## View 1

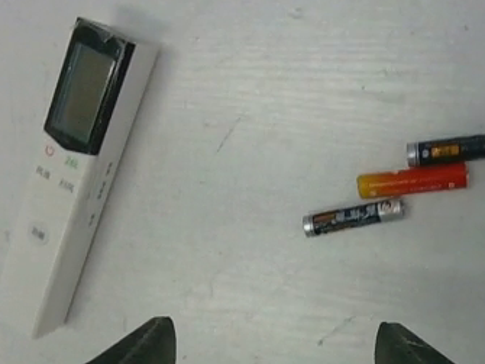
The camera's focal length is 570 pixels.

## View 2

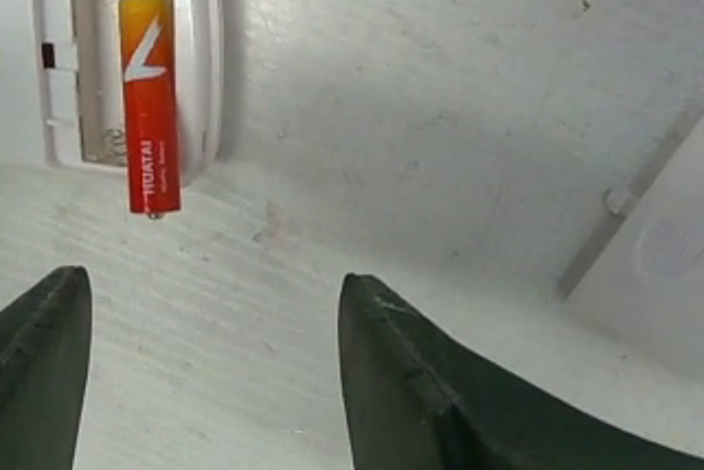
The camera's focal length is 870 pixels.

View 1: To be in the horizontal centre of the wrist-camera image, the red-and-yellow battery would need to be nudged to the left.
